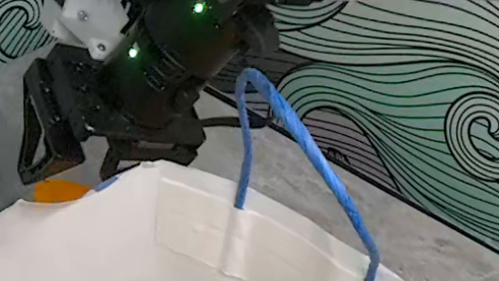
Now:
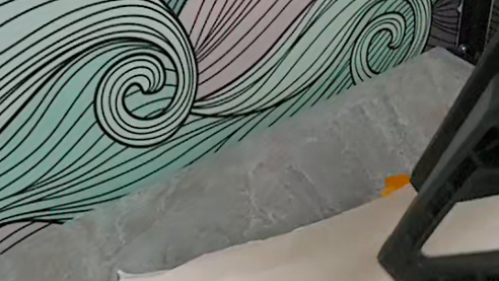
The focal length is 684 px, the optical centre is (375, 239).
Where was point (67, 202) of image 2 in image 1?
out of view
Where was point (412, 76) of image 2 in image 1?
hidden
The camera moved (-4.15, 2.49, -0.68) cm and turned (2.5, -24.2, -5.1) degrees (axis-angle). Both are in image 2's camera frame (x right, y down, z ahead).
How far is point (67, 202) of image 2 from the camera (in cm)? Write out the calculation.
Same point in image 1: out of view, so can't triangulate
Depth by eye ≈ 69.3 cm
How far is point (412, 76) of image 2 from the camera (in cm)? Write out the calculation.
Same point in image 1: hidden, so can't triangulate
Depth by eye ≈ 89.4 cm
